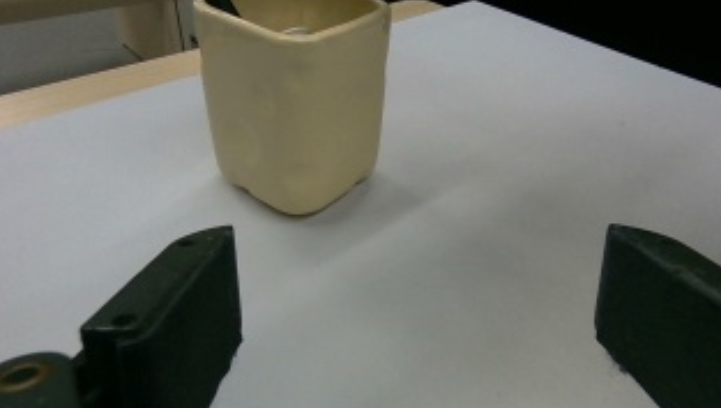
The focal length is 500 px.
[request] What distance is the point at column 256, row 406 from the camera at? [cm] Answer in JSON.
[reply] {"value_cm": 21.1}
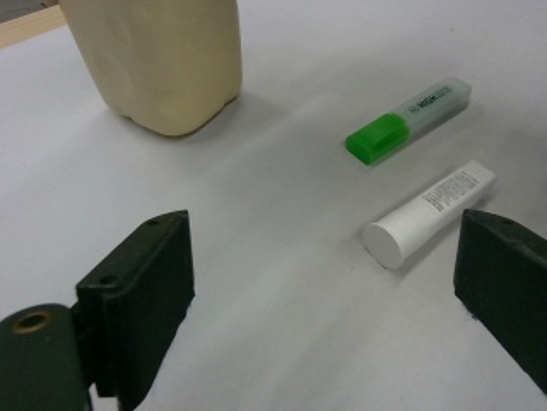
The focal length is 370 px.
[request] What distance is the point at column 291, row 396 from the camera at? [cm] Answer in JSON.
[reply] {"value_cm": 16.6}
